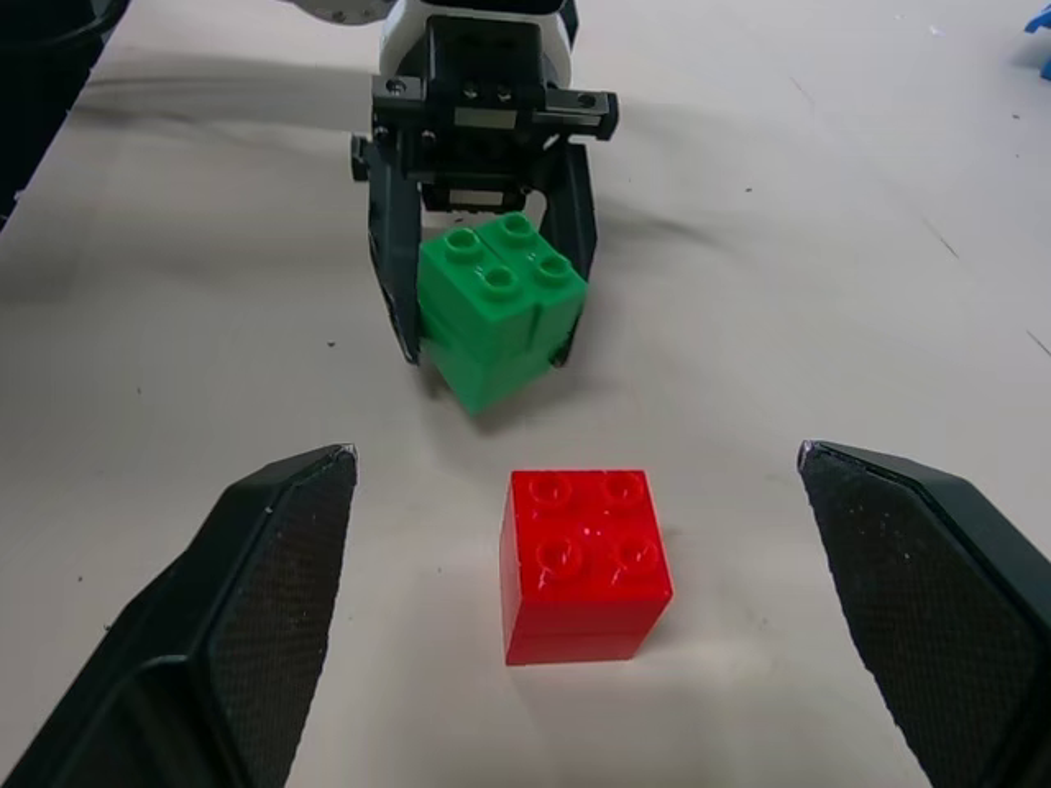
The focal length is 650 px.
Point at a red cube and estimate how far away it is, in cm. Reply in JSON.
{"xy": [585, 565], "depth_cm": 13.4}
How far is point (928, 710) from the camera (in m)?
0.07
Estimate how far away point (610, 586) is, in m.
0.13
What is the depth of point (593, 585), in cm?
13.2
